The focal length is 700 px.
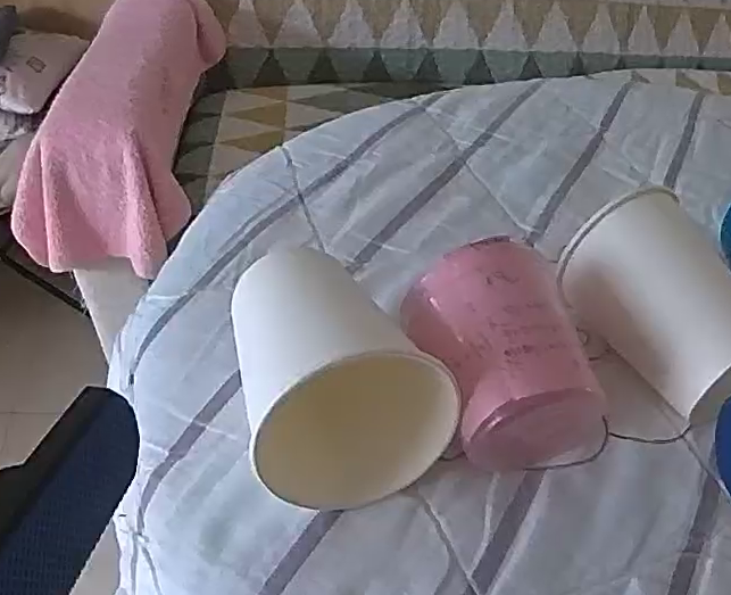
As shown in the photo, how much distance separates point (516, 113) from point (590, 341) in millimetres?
223

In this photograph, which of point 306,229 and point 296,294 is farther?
point 306,229

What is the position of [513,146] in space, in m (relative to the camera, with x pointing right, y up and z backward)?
(0.095, 0.097, -0.438)

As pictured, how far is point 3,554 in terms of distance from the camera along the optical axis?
0.072m

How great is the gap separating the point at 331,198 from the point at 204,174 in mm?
692

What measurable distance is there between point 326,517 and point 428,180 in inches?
8.83

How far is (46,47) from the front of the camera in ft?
3.840

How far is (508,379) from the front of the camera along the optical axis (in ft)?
0.752

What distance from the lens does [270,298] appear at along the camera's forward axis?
0.822 ft

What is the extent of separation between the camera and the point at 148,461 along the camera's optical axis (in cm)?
26.8

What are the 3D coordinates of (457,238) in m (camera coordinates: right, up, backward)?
(0.048, 0.031, -0.365)

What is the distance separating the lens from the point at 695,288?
9.97 inches

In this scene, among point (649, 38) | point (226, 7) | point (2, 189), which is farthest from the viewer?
point (649, 38)

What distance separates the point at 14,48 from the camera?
1.133 metres

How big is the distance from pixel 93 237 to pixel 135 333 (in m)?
0.567

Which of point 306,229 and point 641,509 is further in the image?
point 306,229

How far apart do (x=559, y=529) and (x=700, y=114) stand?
37.8 centimetres

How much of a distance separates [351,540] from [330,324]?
0.077 m

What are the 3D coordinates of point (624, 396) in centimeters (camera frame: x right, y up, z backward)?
(10.8, -4.4, -28.1)

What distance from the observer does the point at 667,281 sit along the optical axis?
258 mm

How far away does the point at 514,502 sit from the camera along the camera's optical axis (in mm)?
245

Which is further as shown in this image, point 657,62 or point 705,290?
point 657,62

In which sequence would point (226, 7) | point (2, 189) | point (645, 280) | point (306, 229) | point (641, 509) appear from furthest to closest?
point (226, 7) → point (2, 189) → point (306, 229) → point (645, 280) → point (641, 509)
